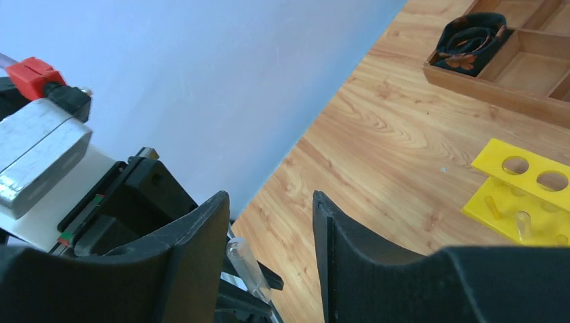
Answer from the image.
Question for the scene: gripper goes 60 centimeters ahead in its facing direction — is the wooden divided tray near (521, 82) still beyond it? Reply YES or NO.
NO
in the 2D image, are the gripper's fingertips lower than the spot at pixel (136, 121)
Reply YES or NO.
YES
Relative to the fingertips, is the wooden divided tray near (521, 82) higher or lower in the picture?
higher
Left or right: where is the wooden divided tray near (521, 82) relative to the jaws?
right
